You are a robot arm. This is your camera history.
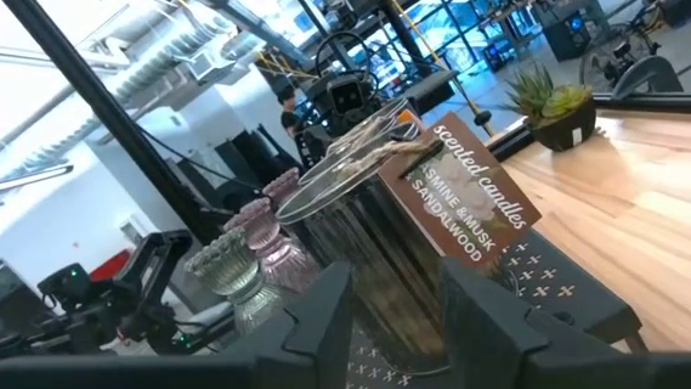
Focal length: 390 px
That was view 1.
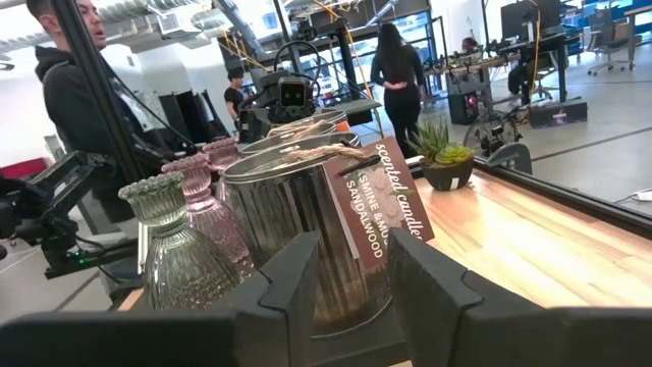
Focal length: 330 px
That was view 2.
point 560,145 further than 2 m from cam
Yep.
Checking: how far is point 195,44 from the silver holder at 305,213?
4.59 m.
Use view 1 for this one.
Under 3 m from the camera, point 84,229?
Nope.
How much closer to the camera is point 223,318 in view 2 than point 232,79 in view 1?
4.37 m.
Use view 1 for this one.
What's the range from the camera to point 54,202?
4.96 m.
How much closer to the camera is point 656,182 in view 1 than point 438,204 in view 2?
0.21 m.
